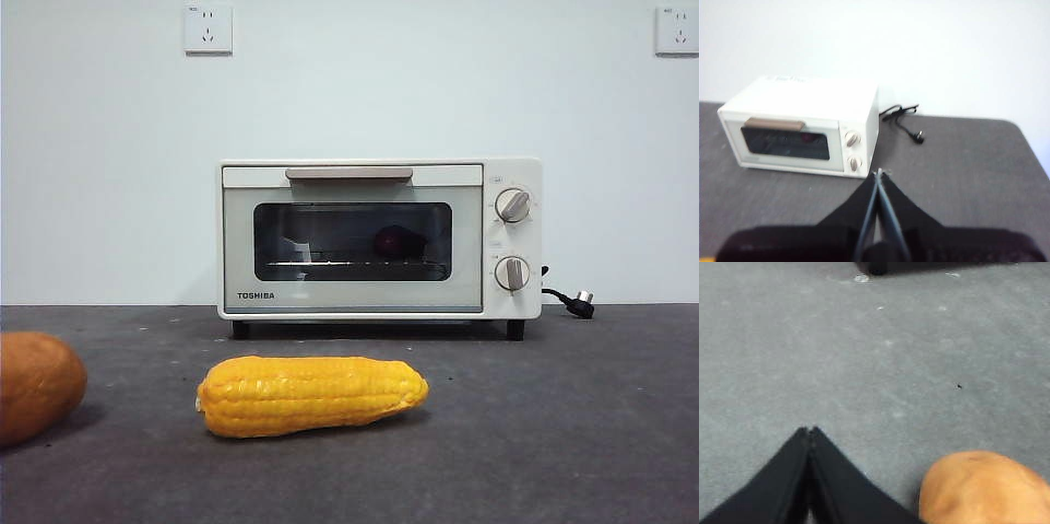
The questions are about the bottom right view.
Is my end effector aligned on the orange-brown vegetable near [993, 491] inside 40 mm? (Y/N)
N
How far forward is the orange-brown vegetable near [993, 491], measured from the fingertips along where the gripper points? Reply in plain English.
The along-axis distance from the fingertips to the orange-brown vegetable near [993, 491] works out to 4.6 cm.
